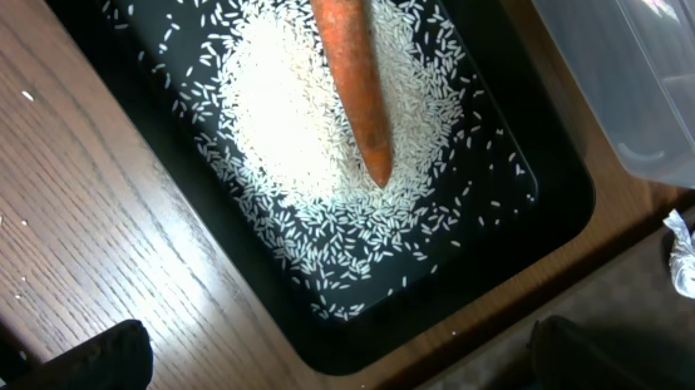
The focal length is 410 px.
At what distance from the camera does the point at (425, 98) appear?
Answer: Roughly 0.244 m.
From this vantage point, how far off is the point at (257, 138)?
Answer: Roughly 0.240 m.
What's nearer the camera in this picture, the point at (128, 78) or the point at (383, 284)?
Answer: The point at (128, 78).
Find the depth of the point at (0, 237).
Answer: Roughly 0.239 m.
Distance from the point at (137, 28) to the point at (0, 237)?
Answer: Roughly 0.151 m.
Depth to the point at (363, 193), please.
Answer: Roughly 0.250 m.
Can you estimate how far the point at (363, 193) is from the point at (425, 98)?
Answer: Roughly 0.068 m.
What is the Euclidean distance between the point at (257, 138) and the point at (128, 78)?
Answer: Roughly 0.077 m.
